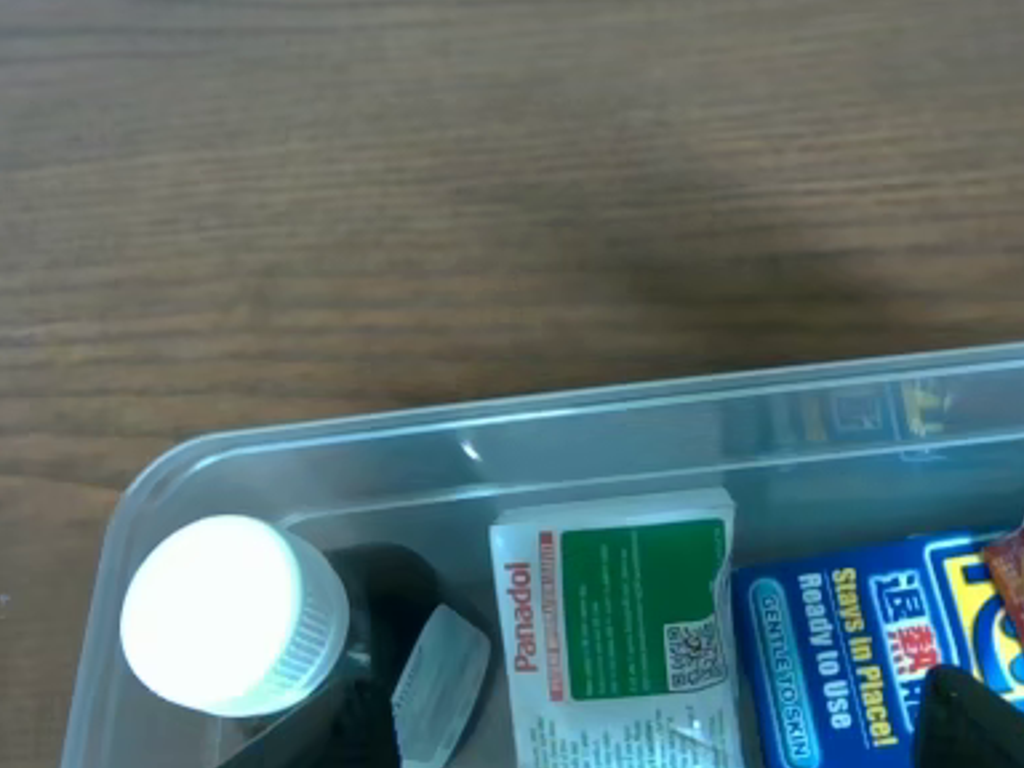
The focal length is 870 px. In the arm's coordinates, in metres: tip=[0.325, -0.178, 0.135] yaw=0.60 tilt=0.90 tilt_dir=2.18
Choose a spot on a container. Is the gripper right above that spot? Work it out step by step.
Container: at (860, 452)
Where the gripper would land: (632, 764)
Gap right in the picture ≈ 0.048 m
Gap up in the picture ≈ 0.062 m
Picture right, in the arm's axes = (cos(yaw), sin(yaw)) = (cos(0.60), sin(0.60)) = (0.825, 0.565)
Picture up, in the arm's axes = (-sin(yaw), cos(yaw)) = (-0.565, 0.825)
Move = gap right · picture right + gap up · picture up = 0.048 · (0.825, 0.565) + 0.062 · (-0.565, 0.825) = (0.005, 0.078) m
Target = tip + move = (0.325, -0.178) + (0.005, 0.078) = (0.330, -0.100) m
Distance to move = √(0.005² + 0.078²) = 0.078 m
Lined up (within 0.02 m)? 0.078 ≥ 0.02, so no
